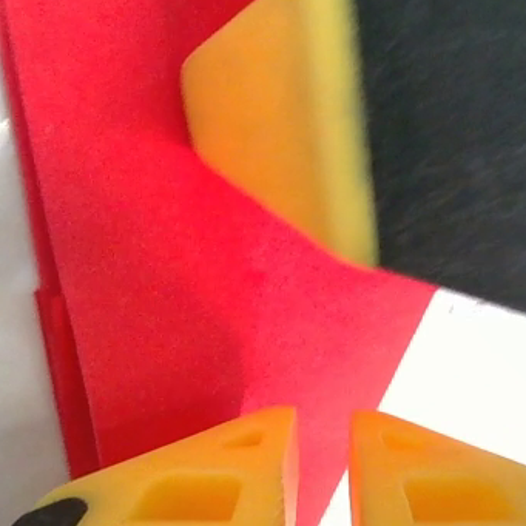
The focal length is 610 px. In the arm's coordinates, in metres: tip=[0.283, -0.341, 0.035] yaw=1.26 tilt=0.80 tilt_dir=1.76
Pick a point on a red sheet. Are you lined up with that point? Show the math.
Red sheet: at (192, 312)
Going straight down, the gripper lands at: (254, 401)
Gap right in the image ≈ -0.012 m
Gap up in the image ≈ 0.018 m
Image right, in the arm's axes = (cos(yaw), sin(yaw)) = (cos(1.26), sin(1.26)) = (0.306, 0.952)
Image up, in the arm's axes = (-sin(yaw), cos(yaw)) = (-0.952, 0.306)
Move = gap right × image right + gap up × image up = -0.012 × (0.306, 0.952) + 0.018 × (-0.952, 0.306) = (-0.021, -0.006) m
New position = tip + move = (0.283, -0.341) + (-0.021, -0.006) = (0.262, -0.347) m
Distance to move = √((-0.021)² + (-0.006)²) = 0.022 m
Lined up (within 0.02 m)? 0.022 ≥ 0.02, so no
